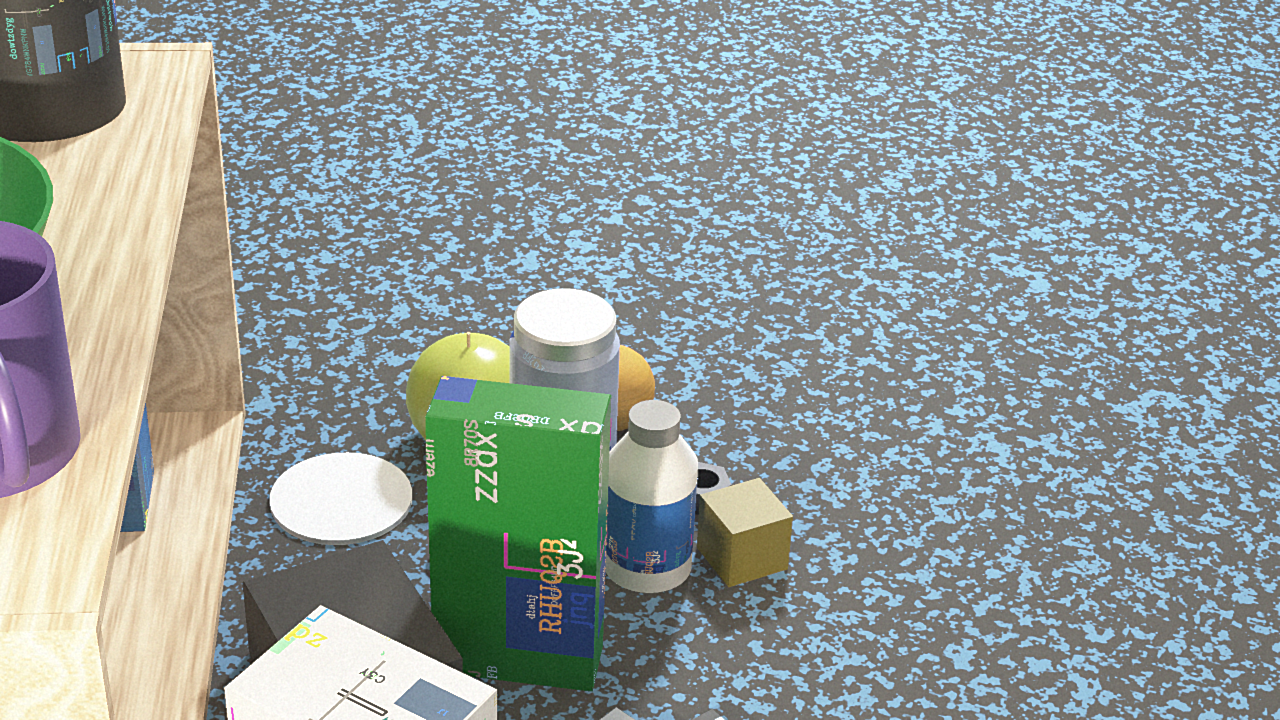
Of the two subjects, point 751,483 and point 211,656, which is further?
point 751,483

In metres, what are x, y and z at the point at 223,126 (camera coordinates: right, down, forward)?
(-0.346, -0.194, 1.700)

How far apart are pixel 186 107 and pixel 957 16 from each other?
0.976 metres

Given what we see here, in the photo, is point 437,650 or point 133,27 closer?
point 437,650

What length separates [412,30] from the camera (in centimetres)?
186.4

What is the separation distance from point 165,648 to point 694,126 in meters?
0.741

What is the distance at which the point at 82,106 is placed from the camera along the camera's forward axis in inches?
43.68

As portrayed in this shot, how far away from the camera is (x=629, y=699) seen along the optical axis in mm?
1158

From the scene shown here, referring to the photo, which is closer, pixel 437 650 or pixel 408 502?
pixel 437 650

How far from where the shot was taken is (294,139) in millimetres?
1686

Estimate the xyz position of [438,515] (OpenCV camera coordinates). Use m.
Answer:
(-0.109, 0.084, 1.104)

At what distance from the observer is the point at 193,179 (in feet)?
4.119

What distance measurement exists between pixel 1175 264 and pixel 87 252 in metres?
0.881

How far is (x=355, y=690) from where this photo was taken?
35.48 inches

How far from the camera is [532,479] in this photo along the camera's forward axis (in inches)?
42.56

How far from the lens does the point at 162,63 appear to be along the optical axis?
119.2 cm

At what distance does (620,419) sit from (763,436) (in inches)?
3.94
